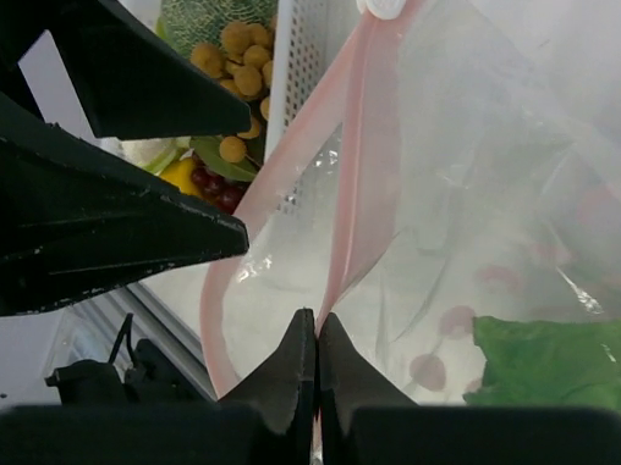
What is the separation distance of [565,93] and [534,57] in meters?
0.039

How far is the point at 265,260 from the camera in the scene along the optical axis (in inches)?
19.40

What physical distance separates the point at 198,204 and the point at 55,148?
0.148ft

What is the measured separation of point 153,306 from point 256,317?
191 millimetres

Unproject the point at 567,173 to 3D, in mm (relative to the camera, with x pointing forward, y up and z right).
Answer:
(334, 41, 182)

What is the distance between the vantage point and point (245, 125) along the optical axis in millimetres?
237

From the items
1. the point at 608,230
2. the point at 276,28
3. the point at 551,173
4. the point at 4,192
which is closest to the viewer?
the point at 4,192

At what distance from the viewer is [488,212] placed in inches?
14.50

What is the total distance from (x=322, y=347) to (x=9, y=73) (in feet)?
0.529

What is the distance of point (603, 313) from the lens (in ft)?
1.013

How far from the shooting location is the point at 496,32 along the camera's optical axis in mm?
387

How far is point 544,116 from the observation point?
13.80 inches

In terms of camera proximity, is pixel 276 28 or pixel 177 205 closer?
pixel 177 205

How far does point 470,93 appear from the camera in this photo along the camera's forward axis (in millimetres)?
391

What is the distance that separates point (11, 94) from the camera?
0.187m

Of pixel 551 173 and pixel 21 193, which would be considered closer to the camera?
pixel 21 193

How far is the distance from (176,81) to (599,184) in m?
0.279

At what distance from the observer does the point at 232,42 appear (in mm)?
415

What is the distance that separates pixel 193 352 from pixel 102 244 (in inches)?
16.84

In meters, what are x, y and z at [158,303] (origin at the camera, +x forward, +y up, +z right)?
(0.612, -0.091, -0.194)

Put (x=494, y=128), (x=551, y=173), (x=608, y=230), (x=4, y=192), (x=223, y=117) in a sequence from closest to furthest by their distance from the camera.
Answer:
(x=4, y=192) → (x=223, y=117) → (x=608, y=230) → (x=551, y=173) → (x=494, y=128)

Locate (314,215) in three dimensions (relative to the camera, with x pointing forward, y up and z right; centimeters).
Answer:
(46.2, 1.6, 0.4)

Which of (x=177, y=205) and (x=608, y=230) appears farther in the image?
(x=608, y=230)
